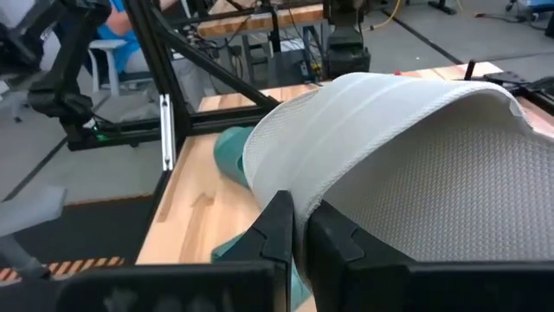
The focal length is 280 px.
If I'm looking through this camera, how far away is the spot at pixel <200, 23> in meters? It's 1.5 metres away.
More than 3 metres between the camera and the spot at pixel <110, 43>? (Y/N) N
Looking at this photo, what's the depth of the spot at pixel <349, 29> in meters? Close to 0.5 metres.
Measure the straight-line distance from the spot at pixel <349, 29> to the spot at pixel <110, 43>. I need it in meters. About 1.8 metres, straight-line.
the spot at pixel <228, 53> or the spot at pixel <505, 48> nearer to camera It's the spot at pixel <228, 53>.
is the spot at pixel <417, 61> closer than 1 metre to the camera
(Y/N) N
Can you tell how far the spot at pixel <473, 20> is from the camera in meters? The depth is 3.5 metres.
